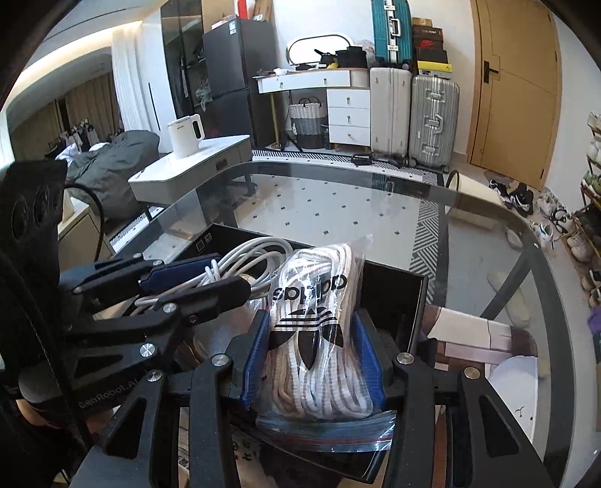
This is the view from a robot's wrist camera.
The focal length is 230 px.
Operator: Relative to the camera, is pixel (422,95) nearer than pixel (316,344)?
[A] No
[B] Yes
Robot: [A]
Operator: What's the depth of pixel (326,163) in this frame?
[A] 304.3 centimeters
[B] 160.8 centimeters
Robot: [B]
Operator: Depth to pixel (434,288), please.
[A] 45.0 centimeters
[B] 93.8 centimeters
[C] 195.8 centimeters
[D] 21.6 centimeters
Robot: [D]
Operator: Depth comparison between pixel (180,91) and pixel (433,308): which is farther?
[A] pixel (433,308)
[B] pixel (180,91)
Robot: [B]
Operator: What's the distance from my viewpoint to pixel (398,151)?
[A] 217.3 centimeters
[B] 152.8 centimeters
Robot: [B]
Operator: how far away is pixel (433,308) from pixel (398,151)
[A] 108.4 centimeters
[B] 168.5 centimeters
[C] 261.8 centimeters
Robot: [B]
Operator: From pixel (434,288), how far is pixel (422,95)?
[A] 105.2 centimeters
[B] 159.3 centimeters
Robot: [B]
